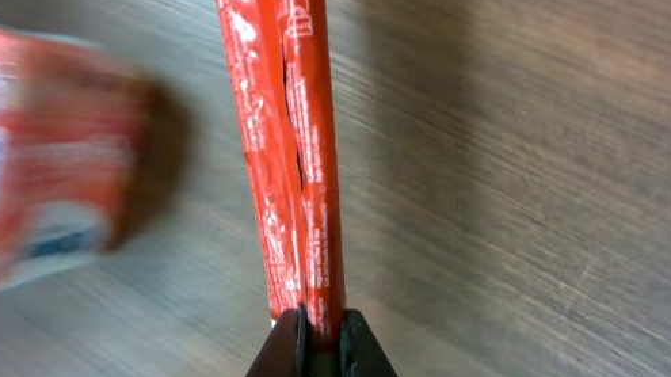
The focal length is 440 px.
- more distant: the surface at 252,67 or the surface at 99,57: The surface at 99,57.
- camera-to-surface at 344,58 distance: 5.3 inches.
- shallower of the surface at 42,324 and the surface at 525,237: The surface at 525,237.
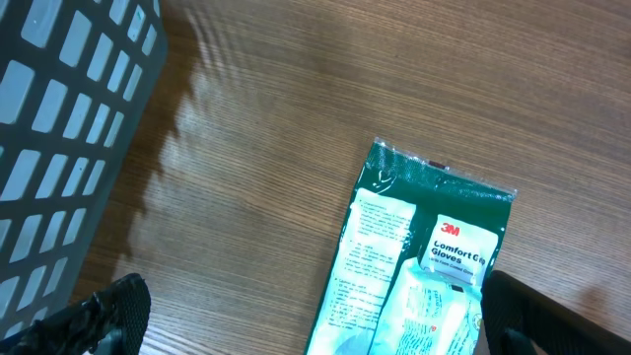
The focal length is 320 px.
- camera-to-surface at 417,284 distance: 9.4 inches.
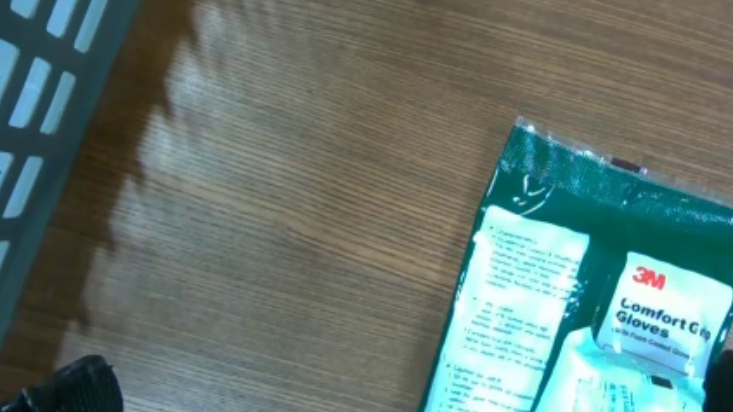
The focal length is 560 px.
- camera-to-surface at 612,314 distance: 10.3 inches.
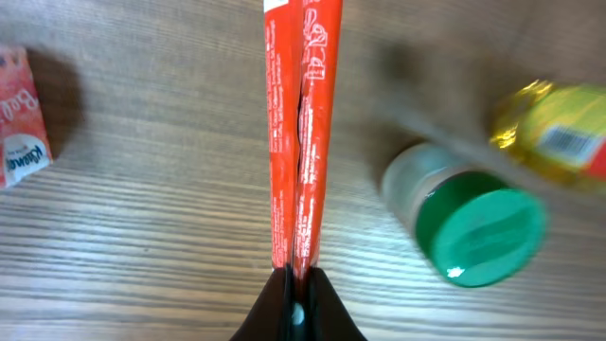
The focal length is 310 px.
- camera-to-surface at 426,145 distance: 8.7 inches.
